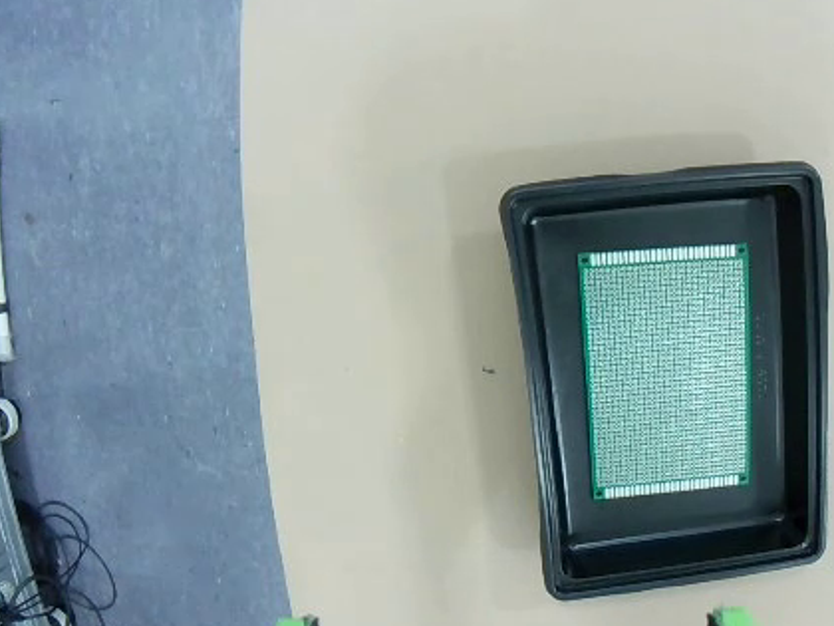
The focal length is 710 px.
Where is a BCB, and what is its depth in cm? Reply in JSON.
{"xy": [666, 376], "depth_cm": 33.0}
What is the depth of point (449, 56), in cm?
28.9
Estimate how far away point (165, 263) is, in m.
1.160
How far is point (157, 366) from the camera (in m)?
1.216
